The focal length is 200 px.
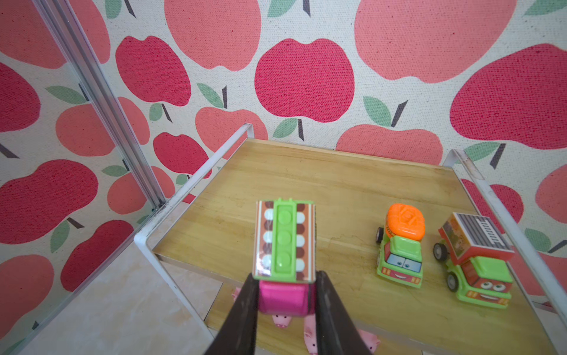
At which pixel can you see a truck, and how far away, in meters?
[283, 240], 0.079 meters

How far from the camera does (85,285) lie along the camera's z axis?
18.82 inches

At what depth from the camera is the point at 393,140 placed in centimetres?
37.0

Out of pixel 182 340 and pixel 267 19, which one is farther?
pixel 182 340

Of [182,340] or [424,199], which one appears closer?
[424,199]

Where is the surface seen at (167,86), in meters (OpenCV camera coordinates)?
(-0.267, -0.174, 0.446)

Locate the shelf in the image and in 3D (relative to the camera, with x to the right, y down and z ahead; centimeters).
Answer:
(337, 178), at (6.3, 1.1, 24.3)

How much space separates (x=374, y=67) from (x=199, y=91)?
34.8 centimetres

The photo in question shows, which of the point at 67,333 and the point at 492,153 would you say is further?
the point at 67,333

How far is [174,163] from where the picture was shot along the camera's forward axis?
586 mm

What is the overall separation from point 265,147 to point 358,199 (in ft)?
0.496

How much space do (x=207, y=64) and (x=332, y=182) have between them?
33.7 cm

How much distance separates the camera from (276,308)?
0.077m

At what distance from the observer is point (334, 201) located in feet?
0.700

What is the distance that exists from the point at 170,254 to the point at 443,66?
41.2cm

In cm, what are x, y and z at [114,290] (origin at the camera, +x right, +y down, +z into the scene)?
(-40.7, 26.9, 46.9)

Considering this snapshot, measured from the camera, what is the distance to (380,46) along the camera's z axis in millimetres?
303

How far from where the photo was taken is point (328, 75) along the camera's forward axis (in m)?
0.344

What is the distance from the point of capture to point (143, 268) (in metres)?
0.509
